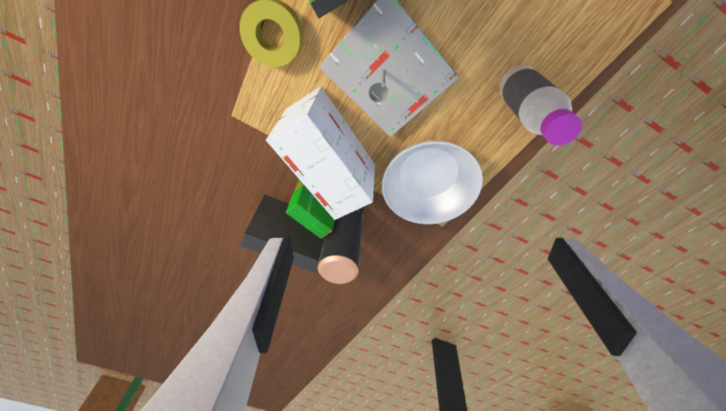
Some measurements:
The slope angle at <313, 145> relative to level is 0°.
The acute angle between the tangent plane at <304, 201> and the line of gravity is 0°.
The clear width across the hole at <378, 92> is 0.024 metres.
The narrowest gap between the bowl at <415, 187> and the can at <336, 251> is 0.049 metres.
